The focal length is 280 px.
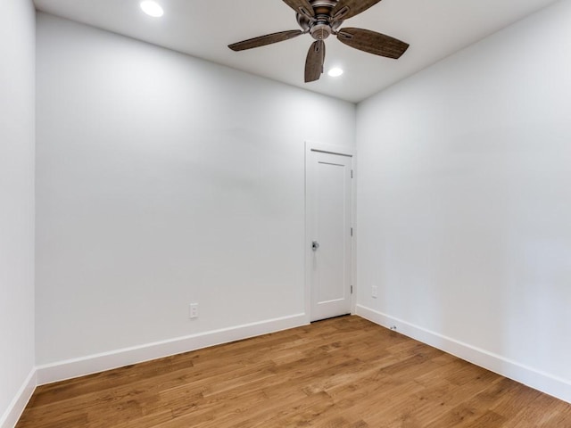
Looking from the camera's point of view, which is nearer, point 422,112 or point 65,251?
point 65,251

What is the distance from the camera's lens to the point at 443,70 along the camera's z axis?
9.07 ft

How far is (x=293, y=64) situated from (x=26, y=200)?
254cm

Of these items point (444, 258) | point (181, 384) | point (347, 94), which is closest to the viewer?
point (181, 384)

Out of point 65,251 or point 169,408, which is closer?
point 169,408

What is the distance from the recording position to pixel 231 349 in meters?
2.72

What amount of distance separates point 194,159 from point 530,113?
287 cm

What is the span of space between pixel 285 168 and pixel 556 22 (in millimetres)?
2471

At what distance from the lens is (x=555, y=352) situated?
6.65ft

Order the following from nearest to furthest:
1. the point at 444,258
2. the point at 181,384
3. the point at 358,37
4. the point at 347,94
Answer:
1. the point at 358,37
2. the point at 181,384
3. the point at 444,258
4. the point at 347,94

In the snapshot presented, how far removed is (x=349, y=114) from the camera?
12.4 ft

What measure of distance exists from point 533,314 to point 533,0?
2315 millimetres

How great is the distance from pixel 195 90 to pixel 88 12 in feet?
3.07

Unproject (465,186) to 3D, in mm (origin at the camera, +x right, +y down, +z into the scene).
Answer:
(1666, -252, 2580)

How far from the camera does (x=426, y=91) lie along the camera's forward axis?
294cm

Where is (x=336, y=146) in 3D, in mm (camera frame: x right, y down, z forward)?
(665, -873, 3607)

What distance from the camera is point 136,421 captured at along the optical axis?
1743mm

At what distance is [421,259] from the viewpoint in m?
2.97

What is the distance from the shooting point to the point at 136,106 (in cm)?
247

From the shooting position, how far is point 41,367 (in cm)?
212

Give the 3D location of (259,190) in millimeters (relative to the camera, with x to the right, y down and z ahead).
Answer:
(-290, -261, 3072)

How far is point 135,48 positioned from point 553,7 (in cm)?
333
